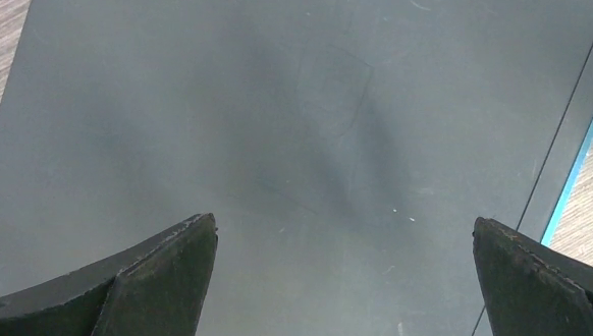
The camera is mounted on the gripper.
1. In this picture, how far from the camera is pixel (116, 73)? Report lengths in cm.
22.8
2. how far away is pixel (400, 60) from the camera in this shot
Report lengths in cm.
21.8
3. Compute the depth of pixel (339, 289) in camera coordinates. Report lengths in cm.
23.3
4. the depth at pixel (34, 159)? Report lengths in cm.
23.5
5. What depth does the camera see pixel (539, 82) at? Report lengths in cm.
21.4
